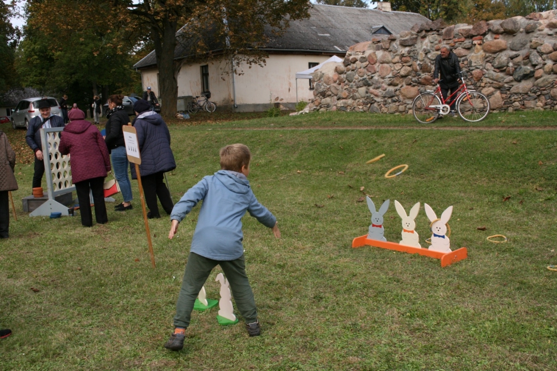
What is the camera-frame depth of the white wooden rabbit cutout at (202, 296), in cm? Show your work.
Edges: (203, 285), (206, 305)
Physical span across the view ≈ 18.2 cm
Span in the image = √((206 − 203)² + (305 − 285)²) = 20 px
Focal length ≈ 510 px
Distance = focal length × physical span ÷ span in the image = 510 × 18.2 ÷ 20 = 464.1 cm
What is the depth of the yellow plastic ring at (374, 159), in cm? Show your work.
Edges: (366, 163), (385, 154)
Physical span across the view ≈ 42.3 cm
Span in the image = √((385 − 366)² + (163 − 154)²) = 21 px
Distance = focal length × physical span ÷ span in the image = 510 × 42.3 ÷ 21 = 1027.3 cm
